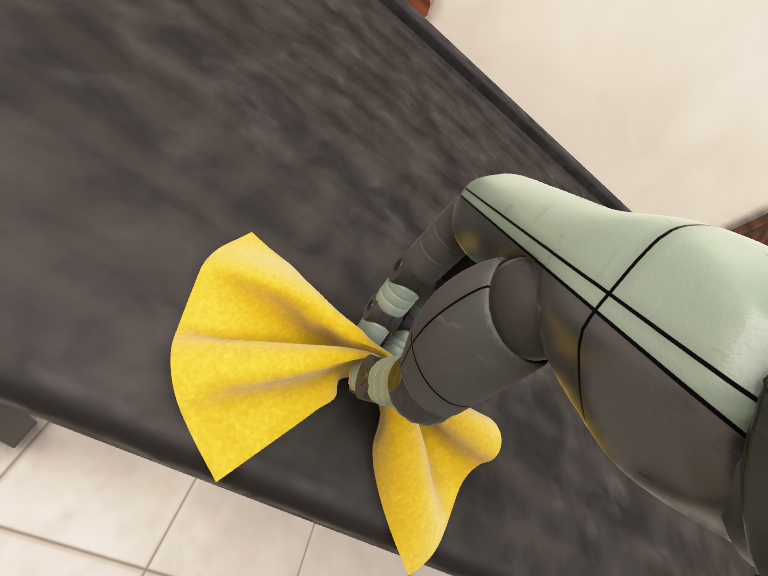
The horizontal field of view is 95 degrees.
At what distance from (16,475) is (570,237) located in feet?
3.163

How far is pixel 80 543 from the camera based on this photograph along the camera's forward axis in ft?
2.093

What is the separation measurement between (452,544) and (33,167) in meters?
0.315

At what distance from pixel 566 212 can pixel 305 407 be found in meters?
0.168

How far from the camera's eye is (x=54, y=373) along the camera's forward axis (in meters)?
0.151

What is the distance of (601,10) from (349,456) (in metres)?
1.408

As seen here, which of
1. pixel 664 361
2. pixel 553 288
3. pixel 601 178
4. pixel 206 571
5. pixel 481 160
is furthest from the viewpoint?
pixel 601 178

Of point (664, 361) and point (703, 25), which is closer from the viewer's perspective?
point (664, 361)

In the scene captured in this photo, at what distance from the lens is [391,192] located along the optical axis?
341mm

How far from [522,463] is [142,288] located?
0.286 m

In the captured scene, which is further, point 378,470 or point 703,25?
point 703,25

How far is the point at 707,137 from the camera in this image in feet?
3.951

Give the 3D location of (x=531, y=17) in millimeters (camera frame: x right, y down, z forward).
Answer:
(458, -841, 1088)

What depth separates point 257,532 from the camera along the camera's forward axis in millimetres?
785

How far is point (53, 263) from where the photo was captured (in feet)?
0.553

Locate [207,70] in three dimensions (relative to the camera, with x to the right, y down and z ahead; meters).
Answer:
(-0.142, -0.175, 0.283)

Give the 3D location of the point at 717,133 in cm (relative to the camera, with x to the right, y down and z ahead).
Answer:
(113.2, -52.4, 118.9)

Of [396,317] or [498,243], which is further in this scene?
[396,317]

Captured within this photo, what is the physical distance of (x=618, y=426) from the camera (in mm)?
65

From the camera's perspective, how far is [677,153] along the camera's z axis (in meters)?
1.263

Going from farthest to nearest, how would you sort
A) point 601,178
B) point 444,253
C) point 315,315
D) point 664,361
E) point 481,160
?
point 601,178, point 481,160, point 315,315, point 444,253, point 664,361

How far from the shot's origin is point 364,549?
34.89 inches

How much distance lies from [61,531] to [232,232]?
78.9 cm
